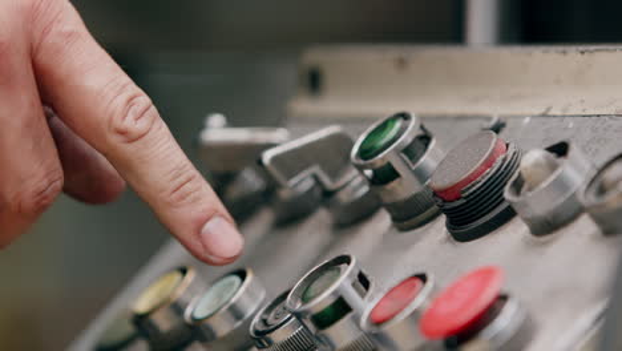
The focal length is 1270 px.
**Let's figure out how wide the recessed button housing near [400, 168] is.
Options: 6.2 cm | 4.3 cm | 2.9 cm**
2.9 cm

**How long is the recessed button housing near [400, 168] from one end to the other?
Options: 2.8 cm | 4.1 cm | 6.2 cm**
4.1 cm

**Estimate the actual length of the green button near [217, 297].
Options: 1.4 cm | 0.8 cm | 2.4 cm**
2.4 cm

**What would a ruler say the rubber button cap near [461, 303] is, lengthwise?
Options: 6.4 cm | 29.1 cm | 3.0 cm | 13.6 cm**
3.0 cm

